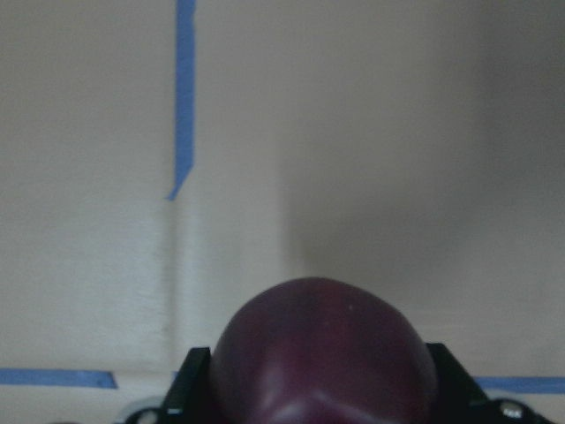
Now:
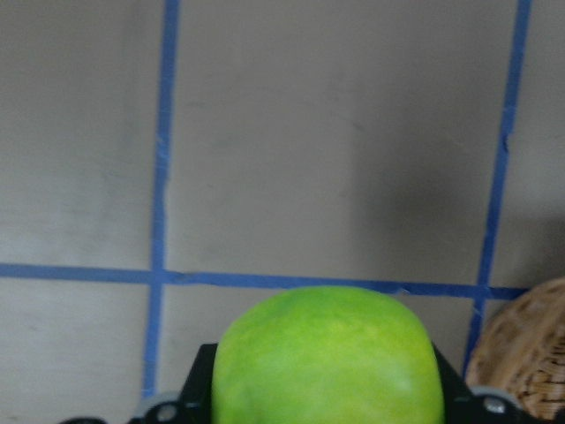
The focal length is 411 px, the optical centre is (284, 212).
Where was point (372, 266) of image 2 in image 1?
out of view
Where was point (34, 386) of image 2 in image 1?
out of view
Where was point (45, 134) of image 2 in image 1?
[512, 215]
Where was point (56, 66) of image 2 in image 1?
[531, 130]
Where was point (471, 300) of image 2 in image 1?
out of view
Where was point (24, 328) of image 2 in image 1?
out of view
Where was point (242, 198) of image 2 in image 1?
out of view
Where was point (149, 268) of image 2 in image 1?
out of view
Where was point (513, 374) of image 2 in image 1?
out of view
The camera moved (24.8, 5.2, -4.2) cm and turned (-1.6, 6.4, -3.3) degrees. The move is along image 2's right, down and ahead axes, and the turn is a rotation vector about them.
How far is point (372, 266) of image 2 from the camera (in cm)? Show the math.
Same point in image 1: out of view, so can't triangulate
Depth by eye ~ 29.7 cm
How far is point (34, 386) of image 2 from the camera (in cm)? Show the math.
Same point in image 1: out of view, so can't triangulate
Depth by eye ~ 28.7 cm
